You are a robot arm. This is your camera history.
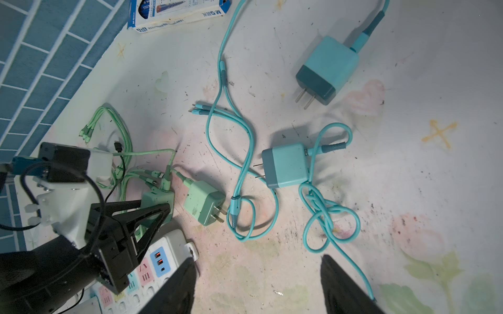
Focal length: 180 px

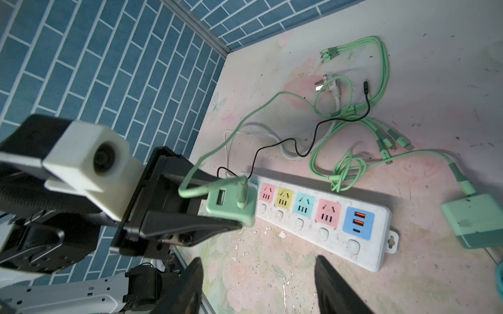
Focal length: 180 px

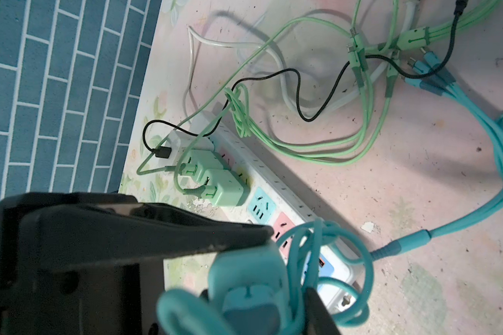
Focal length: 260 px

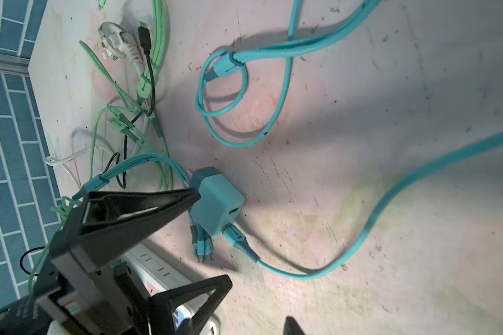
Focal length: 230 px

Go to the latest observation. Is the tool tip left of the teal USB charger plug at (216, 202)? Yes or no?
no

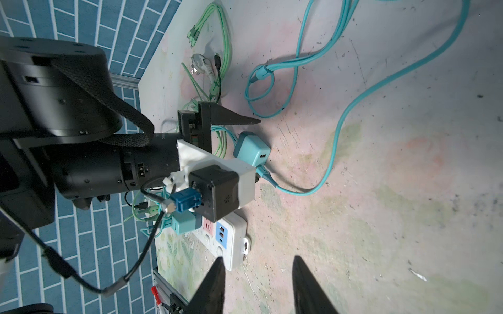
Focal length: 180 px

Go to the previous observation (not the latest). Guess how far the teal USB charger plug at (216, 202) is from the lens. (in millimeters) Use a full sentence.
The photo places the teal USB charger plug at (216, 202) at a depth of 182 millimeters.

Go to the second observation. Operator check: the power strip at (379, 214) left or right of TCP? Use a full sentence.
With respect to the fingers, the power strip at (379, 214) is located on the right.

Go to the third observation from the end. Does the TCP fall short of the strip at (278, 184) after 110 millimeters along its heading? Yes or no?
yes

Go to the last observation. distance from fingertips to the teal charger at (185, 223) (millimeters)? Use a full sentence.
From the fingertips, the distance to the teal charger at (185, 223) comes to 264 millimeters.

